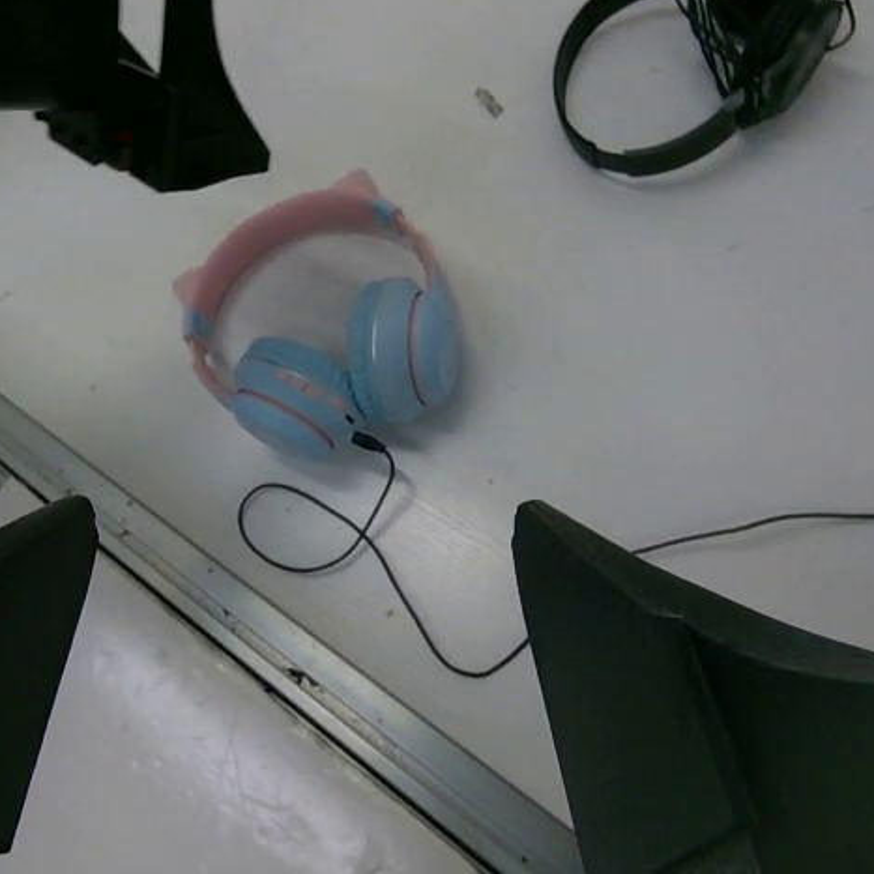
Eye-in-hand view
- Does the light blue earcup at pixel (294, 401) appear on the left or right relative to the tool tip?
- Left.
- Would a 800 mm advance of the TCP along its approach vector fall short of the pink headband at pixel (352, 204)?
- No.
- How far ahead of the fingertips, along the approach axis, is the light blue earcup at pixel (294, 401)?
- ~20.0 cm.
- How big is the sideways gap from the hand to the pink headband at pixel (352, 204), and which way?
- Right by 2.0 cm.
